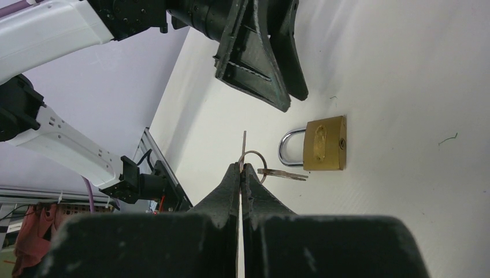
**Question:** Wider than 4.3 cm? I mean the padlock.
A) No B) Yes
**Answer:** B)

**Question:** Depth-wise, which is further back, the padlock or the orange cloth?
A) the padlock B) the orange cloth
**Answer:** B)

